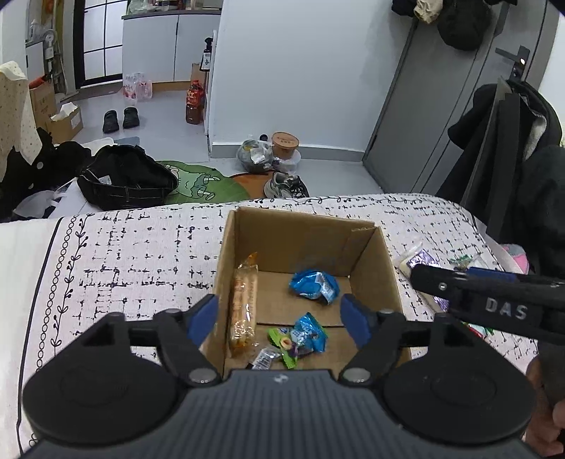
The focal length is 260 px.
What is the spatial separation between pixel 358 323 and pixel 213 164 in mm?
1260

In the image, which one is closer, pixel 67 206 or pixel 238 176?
pixel 67 206

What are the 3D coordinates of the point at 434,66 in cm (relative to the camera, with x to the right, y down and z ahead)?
(72.8, -79.9, 89.1)

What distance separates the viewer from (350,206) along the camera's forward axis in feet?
1.41

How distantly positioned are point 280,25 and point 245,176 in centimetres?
73.9

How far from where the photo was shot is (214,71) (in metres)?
1.00

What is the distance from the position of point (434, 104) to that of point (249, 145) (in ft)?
2.96

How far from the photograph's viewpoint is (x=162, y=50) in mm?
1625

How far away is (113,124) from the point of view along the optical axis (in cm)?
130.8

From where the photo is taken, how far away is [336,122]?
1.33 meters

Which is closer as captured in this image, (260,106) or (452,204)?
(452,204)

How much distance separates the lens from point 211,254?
0.32 metres

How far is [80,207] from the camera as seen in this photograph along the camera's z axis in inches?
28.15

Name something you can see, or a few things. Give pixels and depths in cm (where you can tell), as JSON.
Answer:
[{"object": "long orange snack bar", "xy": [243, 300], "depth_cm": 24.6}, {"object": "open cardboard box", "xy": [367, 258], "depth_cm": 27.4}, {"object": "black bag", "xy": [127, 180], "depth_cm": 80.4}, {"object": "dark coat", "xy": [512, 148]}, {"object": "green packet", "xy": [283, 344], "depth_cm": 24.2}, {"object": "blue packet", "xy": [314, 285], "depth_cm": 28.0}]

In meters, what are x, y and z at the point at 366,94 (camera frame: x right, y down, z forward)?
(0.464, -0.764, 1.220)

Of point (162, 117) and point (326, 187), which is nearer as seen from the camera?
point (326, 187)

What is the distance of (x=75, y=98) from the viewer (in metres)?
1.72

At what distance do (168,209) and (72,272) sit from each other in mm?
167
